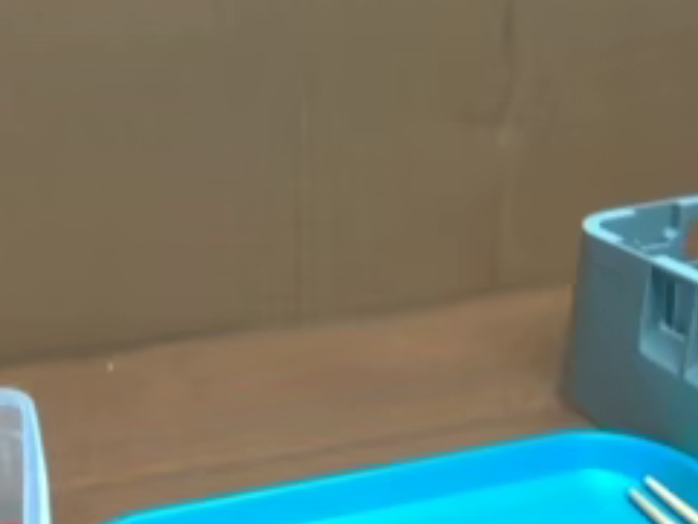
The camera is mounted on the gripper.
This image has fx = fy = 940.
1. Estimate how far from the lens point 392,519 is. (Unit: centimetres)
44.0
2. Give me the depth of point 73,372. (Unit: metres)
0.593
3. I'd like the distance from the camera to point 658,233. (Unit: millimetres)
558
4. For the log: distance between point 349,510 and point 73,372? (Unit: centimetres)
23.9
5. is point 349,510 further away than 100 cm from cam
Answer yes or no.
No.
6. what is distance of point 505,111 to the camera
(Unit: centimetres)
65.7
